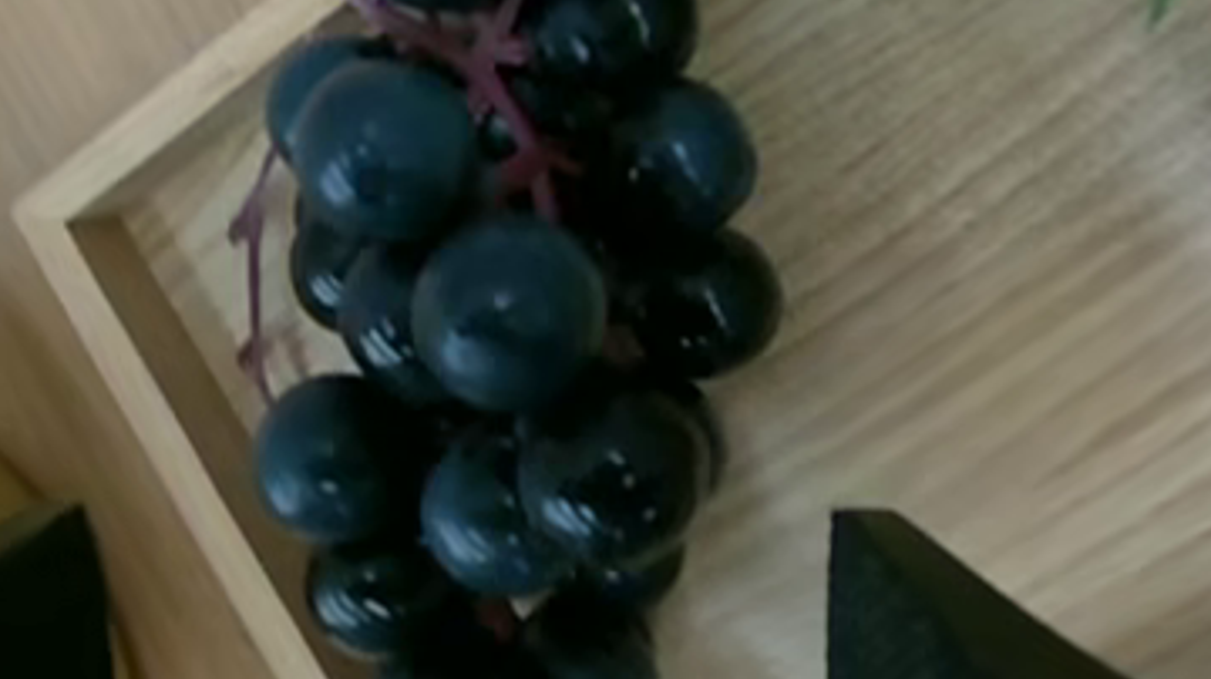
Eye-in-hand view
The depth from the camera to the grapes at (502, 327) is 136 millimeters.
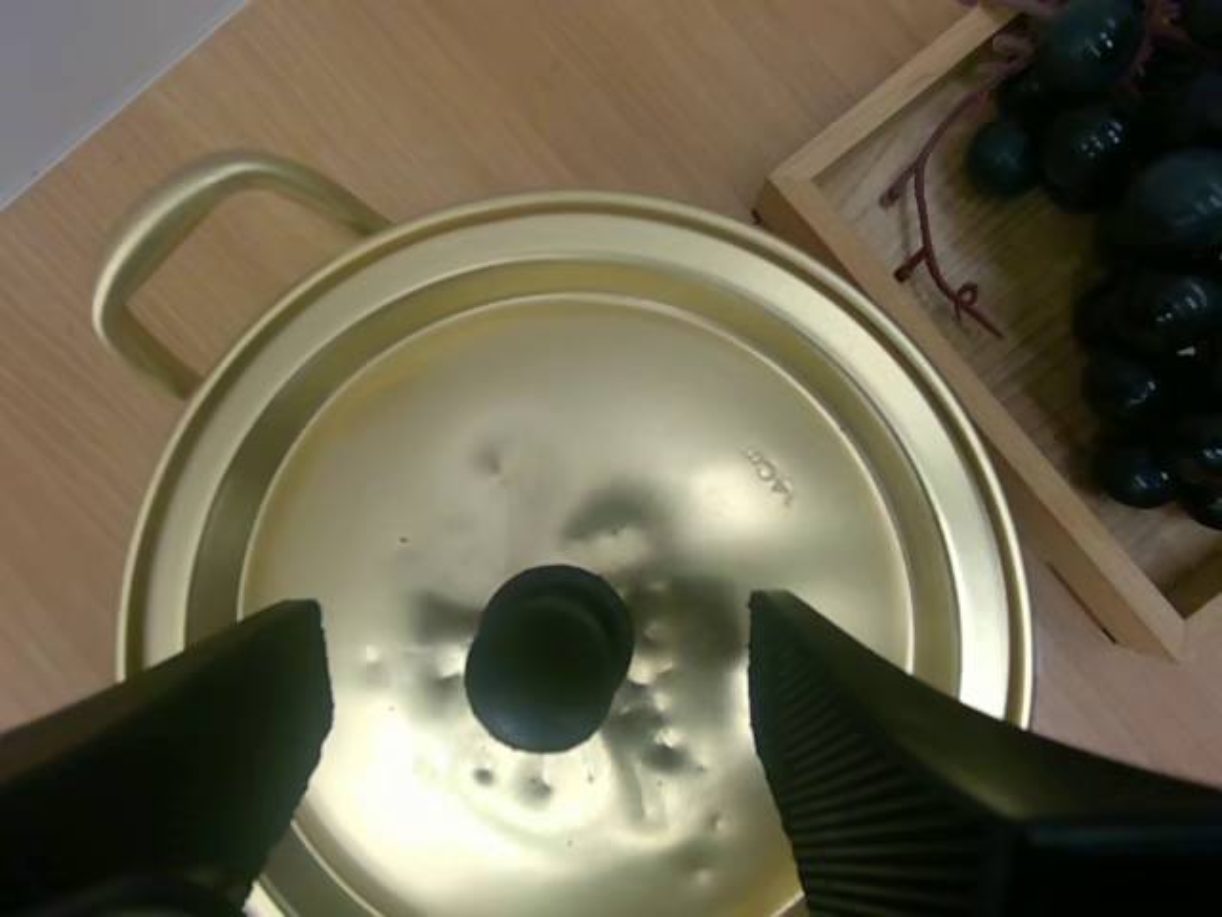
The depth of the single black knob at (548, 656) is 113 millimeters.
